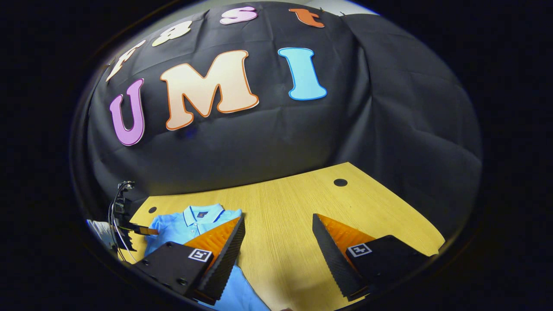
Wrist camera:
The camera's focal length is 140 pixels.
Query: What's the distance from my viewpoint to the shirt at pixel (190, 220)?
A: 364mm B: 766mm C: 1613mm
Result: A
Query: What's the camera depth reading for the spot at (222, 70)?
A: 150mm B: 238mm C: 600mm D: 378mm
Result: D
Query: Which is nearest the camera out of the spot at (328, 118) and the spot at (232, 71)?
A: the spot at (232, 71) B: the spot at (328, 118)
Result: A
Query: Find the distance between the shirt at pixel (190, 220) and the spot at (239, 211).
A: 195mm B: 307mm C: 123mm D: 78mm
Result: A
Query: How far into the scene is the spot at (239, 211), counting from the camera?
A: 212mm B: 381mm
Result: B
